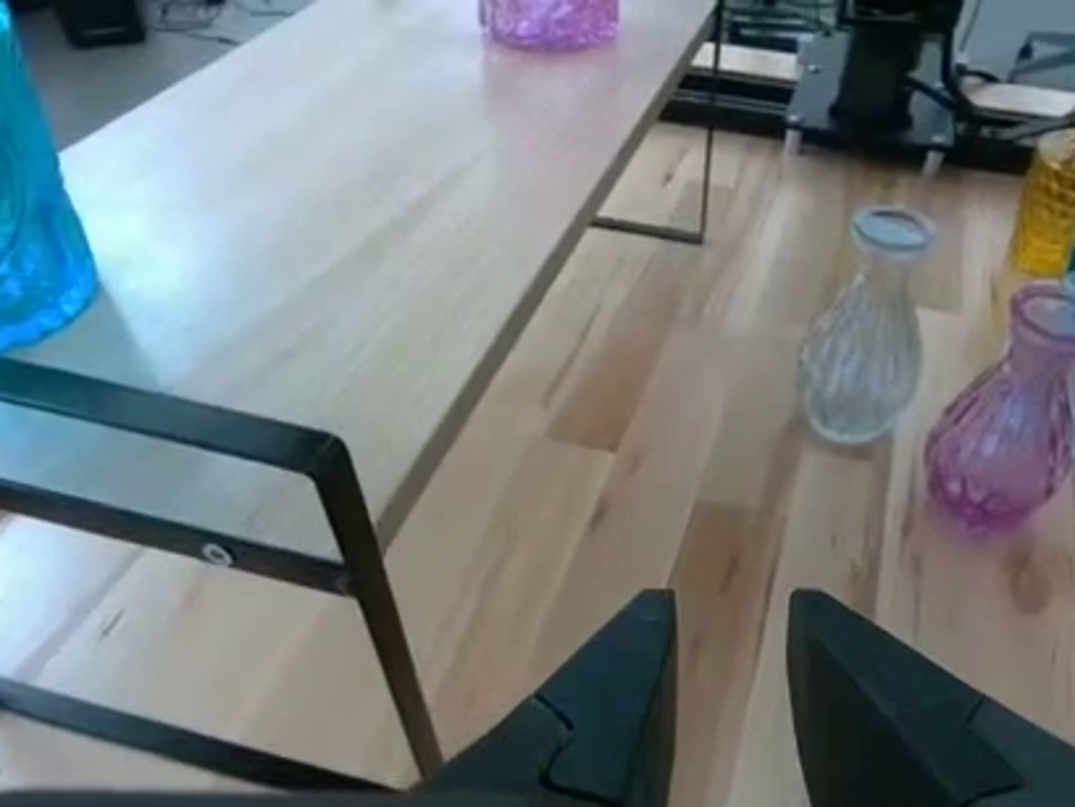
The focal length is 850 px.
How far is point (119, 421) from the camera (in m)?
0.167
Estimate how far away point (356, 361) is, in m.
0.234
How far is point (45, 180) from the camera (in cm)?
22.4
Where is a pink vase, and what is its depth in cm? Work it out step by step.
Position in the image: (1002, 437)
Endpoints: (973, 382), (1071, 443)
Span in the image = √((1071 - 973)² + (443 - 382)²) = 115 px
True span ≈ 4.8 cm
Distance = focal length · true span / span in the image = 850 · 4.8 / 115 = 35.5 cm
